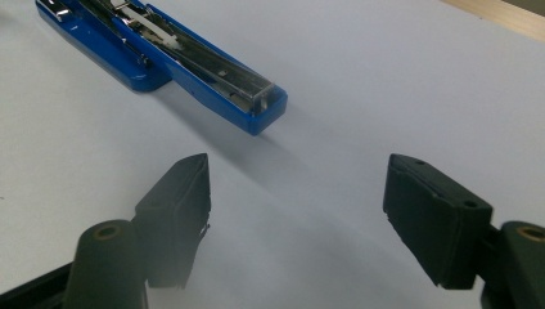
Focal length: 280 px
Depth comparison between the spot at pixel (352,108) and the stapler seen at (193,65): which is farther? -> That would be the spot at pixel (352,108).
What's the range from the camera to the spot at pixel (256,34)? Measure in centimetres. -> Estimated at 21.0 centimetres.
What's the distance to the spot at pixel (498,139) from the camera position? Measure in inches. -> 6.6 inches or so.
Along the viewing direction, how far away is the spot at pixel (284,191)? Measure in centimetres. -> Close to 14.0 centimetres.
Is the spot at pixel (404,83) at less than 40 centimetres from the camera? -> yep
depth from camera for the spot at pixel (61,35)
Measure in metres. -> I'd say 0.196 metres.
